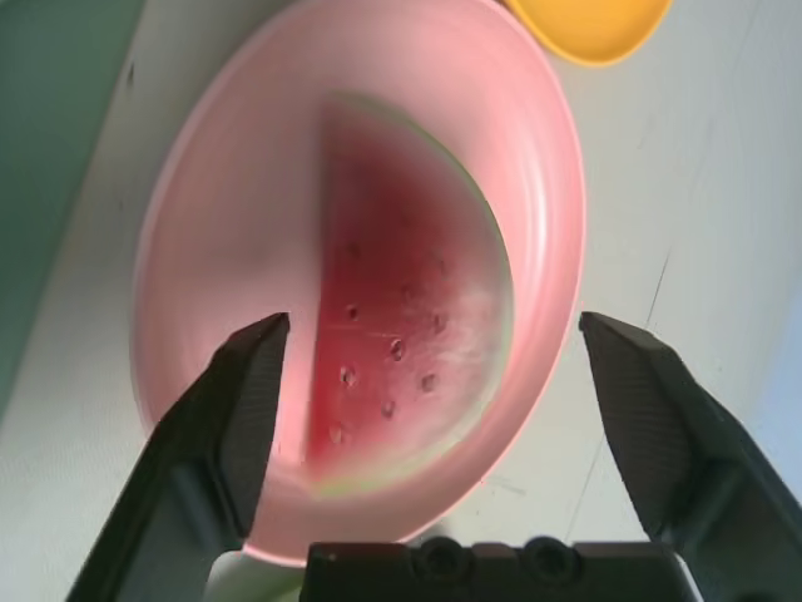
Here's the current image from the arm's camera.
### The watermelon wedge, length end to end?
12.8 centimeters

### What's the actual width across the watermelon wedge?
7.0 centimeters

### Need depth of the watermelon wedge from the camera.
16.5 centimeters

